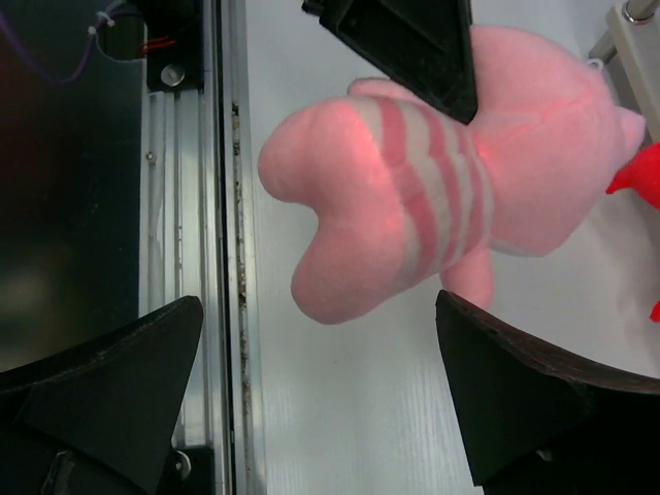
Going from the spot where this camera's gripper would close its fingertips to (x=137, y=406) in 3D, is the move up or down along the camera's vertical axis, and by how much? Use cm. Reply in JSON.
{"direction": "down", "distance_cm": 2.0}

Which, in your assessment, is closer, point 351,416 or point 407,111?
point 407,111

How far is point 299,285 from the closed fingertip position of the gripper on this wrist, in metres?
0.032

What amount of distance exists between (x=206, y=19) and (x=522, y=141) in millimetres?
473

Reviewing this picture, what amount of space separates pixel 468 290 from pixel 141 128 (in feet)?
1.445

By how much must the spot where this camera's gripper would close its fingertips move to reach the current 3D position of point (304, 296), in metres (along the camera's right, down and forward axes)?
(-0.007, 0.001, 0.028)

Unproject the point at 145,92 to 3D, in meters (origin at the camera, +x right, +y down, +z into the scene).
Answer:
(-0.227, -0.193, 0.493)

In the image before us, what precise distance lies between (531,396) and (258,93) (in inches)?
18.75

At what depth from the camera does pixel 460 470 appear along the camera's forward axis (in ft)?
1.250

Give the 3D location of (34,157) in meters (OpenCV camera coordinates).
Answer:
(-0.358, -0.112, 0.485)

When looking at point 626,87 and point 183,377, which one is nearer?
point 183,377

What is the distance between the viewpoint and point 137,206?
462 mm

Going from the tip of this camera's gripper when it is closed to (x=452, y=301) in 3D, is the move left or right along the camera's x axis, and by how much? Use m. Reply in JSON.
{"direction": "right", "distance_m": 0.044}

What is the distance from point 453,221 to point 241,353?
1.054 ft

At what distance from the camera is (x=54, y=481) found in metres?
0.072

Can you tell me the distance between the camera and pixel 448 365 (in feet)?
0.443

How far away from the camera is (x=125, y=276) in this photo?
44.6 centimetres

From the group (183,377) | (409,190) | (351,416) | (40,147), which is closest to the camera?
(183,377)

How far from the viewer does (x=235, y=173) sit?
0.469 meters

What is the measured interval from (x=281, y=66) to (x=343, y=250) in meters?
0.404

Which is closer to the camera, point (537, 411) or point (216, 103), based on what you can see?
point (537, 411)

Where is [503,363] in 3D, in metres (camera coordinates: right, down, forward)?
(0.038, 0.025, 0.091)

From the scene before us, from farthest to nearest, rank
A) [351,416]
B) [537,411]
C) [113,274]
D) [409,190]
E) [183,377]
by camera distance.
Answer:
[113,274], [351,416], [409,190], [183,377], [537,411]

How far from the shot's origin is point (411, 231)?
0.155 metres

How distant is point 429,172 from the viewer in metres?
0.155

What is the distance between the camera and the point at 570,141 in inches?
6.84

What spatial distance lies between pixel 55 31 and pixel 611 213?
0.702 meters
